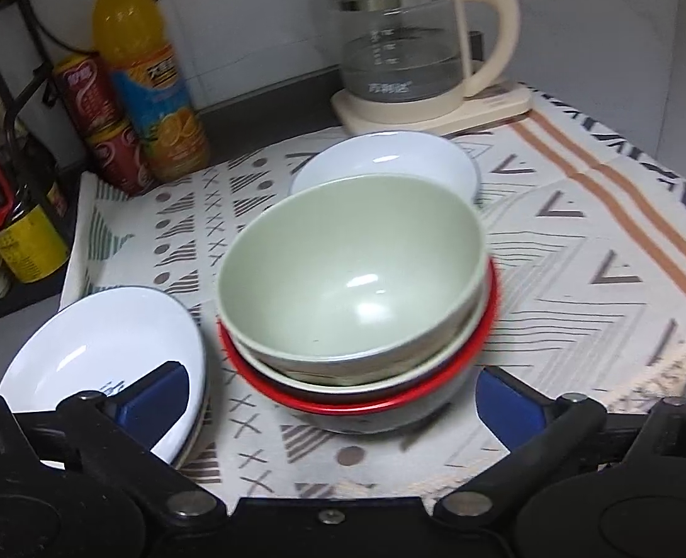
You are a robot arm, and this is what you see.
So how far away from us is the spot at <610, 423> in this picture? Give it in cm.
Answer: 8.3cm
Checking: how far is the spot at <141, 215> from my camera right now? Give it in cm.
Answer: 50.3cm
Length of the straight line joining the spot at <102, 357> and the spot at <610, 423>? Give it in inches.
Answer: 14.6in
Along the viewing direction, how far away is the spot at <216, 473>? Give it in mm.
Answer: 276mm
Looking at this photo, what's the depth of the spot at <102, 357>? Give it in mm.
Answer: 351mm
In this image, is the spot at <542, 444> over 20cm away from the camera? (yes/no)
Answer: no
